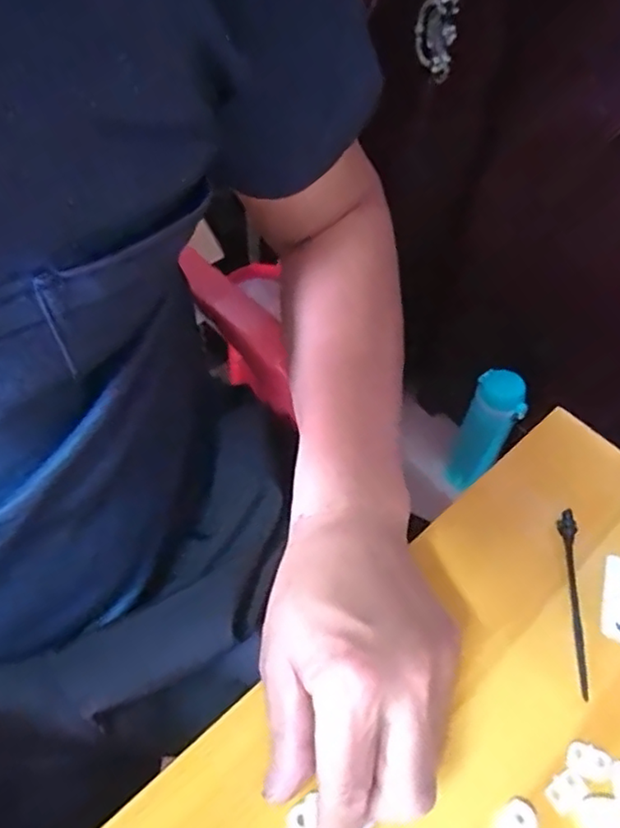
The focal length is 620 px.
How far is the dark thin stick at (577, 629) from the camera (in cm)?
34.1
